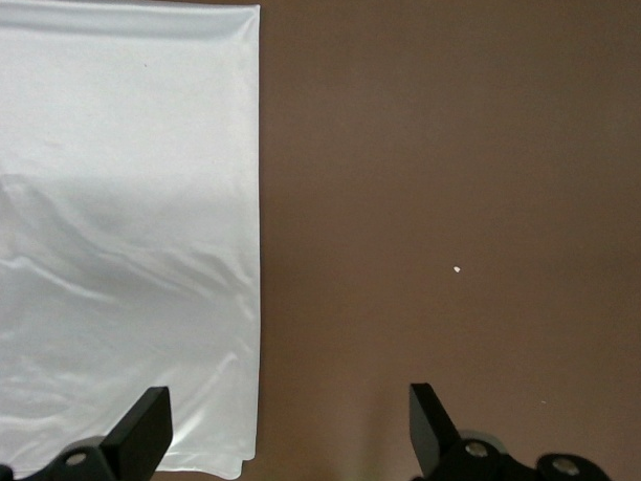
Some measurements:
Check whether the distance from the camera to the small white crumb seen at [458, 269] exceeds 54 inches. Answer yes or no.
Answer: No.
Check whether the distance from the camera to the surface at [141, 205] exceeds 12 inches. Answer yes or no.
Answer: Yes.
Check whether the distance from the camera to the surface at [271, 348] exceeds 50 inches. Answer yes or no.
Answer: No.
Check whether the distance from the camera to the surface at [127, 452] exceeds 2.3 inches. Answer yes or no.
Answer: Yes.
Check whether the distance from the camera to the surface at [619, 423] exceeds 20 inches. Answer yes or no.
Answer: Yes.
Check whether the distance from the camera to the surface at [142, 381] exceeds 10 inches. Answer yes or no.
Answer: Yes.
